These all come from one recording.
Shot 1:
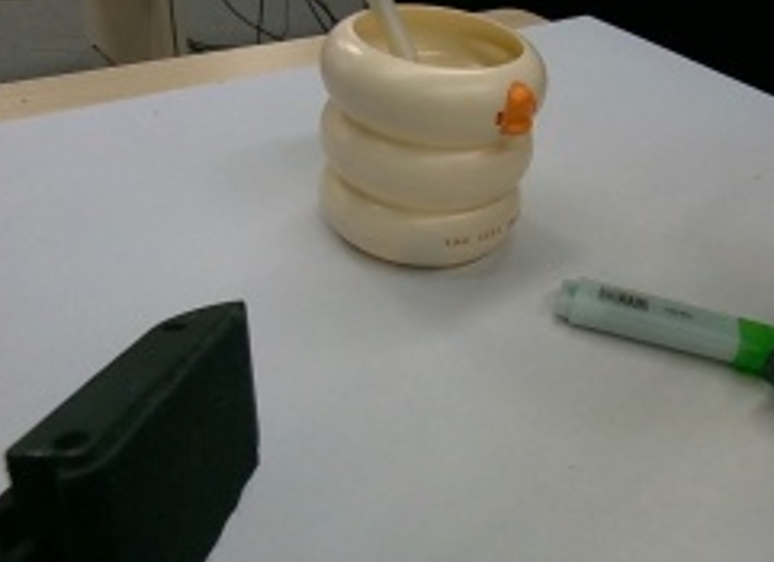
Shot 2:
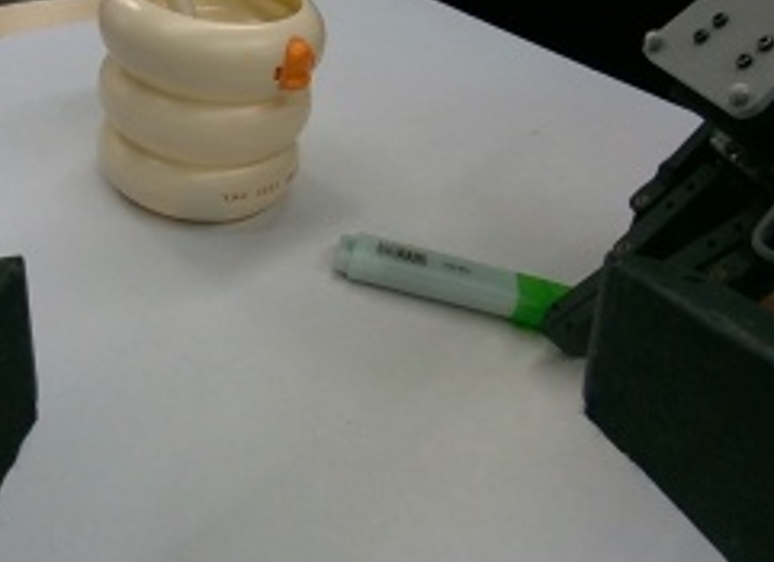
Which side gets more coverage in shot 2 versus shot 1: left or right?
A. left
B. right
B. right
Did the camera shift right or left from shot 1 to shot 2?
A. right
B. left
A. right
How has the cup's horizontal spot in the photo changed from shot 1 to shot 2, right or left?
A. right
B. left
B. left
